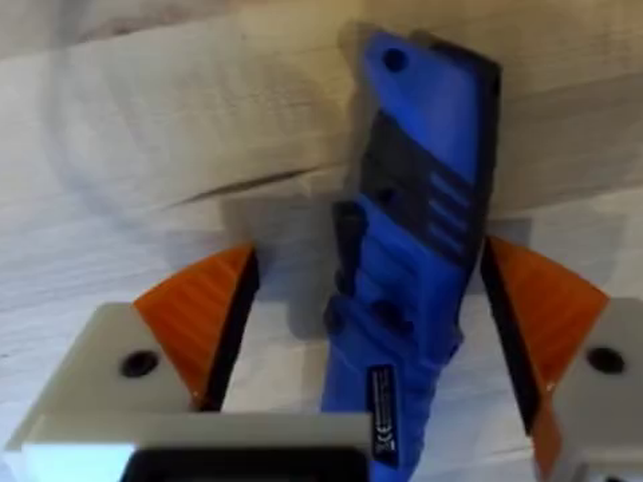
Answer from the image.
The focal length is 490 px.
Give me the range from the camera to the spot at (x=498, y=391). It's about 23.6 centimetres away.
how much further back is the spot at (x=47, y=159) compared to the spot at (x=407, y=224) Close to 2.9 centimetres.
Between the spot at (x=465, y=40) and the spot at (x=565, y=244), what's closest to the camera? Closer: the spot at (x=465, y=40)
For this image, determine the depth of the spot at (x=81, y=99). Around 17.7 centimetres.
